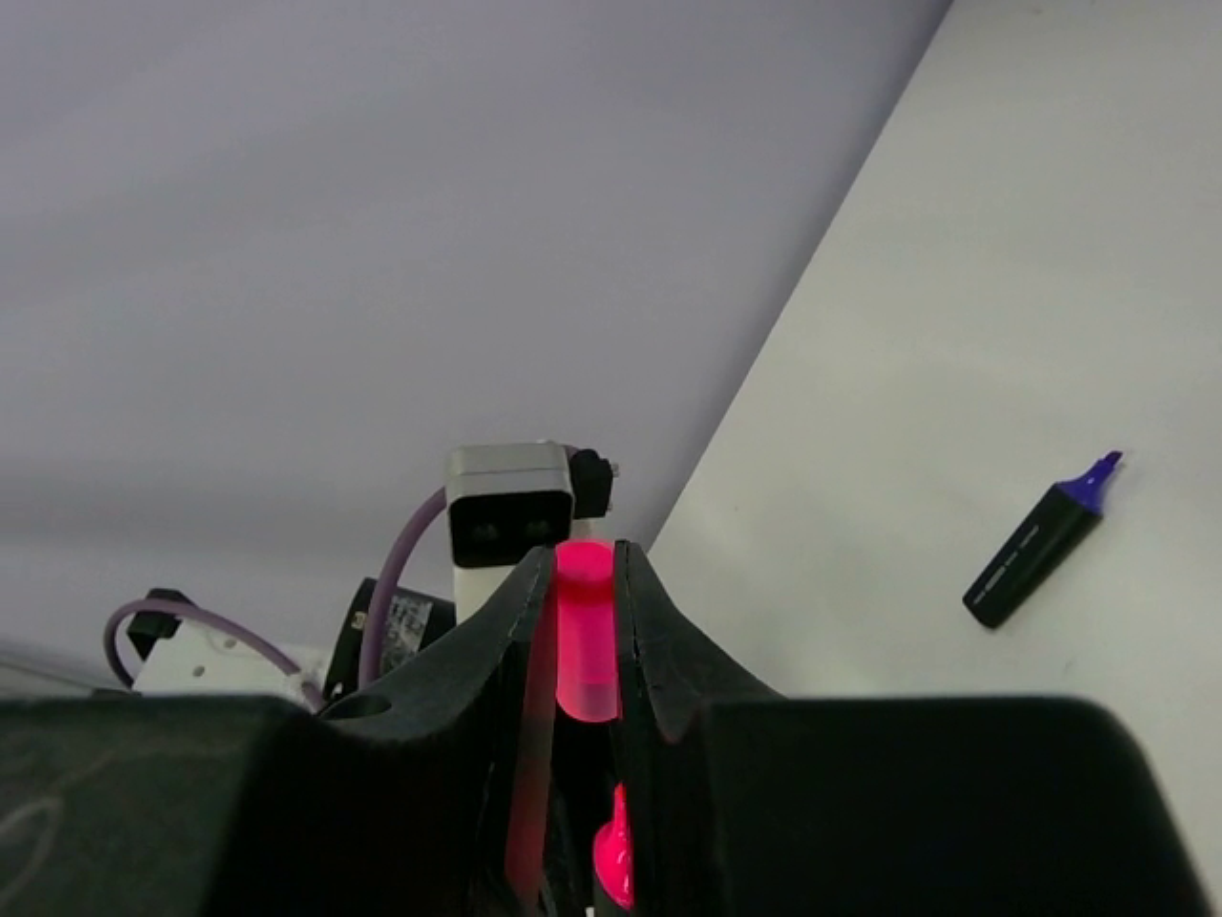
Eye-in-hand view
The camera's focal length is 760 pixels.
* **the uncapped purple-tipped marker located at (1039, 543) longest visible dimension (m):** 0.099
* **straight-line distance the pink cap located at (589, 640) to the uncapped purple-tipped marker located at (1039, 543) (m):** 0.277
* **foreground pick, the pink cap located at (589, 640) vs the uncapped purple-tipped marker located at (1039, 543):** pink cap
